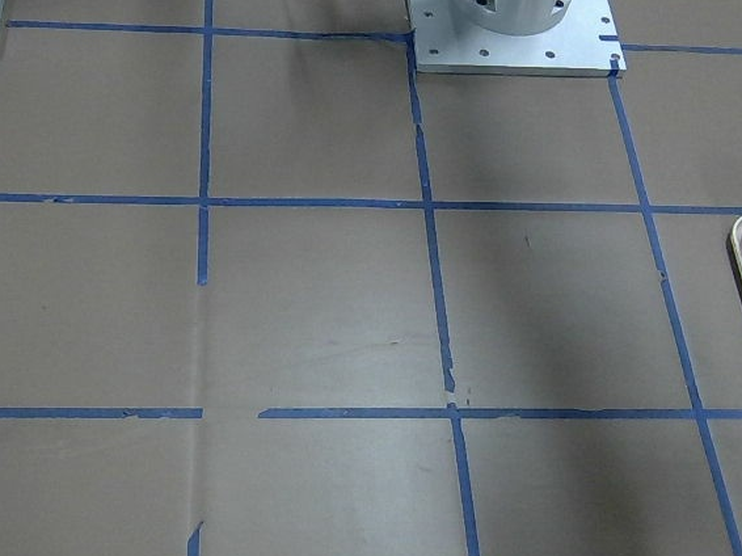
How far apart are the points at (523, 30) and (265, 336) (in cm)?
50.7
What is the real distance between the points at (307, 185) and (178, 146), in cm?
14.8
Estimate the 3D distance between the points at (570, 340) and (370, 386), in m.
0.21
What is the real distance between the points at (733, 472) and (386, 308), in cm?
35.3
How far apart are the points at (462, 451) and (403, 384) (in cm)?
8.3
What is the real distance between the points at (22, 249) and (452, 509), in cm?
49.3
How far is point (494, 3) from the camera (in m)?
1.07
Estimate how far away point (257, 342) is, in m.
0.89
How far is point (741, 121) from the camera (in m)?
1.06
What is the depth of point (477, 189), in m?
0.99
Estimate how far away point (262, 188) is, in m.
0.98
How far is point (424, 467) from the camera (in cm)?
83.5
